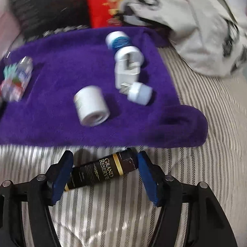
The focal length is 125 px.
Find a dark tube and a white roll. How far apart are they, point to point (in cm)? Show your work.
Dark tube: pixel (102, 171), depth ~ 11.2 cm
White roll: pixel (91, 109), depth ~ 11.6 cm
Difference across the image ~ 5.9 cm
Depth difference = 11.6 - 11.2 = 0.4 cm
Distance = sqrt(difference across the image**2 + depth difference**2) = sqrt(5.9**2 + 0.4**2) = 5.9 cm
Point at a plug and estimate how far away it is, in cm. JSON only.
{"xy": [128, 68], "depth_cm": 13.6}
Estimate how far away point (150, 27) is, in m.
0.215
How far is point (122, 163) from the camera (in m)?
0.113
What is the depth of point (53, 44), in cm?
20.7
